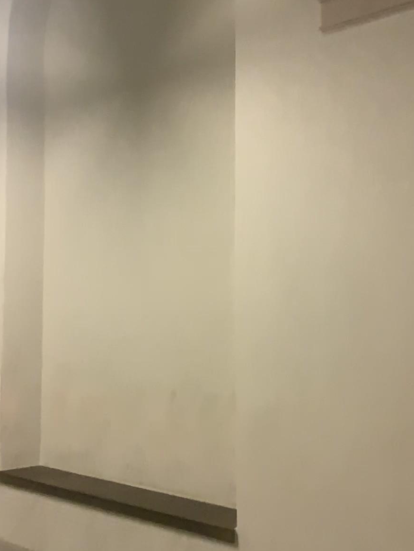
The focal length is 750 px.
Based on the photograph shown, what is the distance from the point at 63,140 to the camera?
4675 millimetres

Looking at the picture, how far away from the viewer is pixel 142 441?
4.12 metres

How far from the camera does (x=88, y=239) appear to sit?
4.50 m

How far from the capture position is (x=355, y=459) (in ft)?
9.64

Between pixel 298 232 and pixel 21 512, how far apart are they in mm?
2442

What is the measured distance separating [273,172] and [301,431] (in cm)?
109

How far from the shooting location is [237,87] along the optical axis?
335cm

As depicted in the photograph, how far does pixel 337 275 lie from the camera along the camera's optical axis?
3021 millimetres

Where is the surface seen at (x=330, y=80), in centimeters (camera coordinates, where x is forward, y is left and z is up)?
(306, -51, 80)

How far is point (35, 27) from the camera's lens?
473cm

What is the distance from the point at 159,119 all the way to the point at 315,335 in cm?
169

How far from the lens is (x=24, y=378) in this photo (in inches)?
182

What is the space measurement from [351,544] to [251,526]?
48 cm

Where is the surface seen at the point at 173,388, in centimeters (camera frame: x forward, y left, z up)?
(396, 17, -59)

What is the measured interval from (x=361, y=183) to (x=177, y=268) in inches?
52.0

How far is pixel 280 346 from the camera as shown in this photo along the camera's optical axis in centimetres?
318

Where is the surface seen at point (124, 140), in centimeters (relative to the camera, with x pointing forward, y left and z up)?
(432, 48, 78)
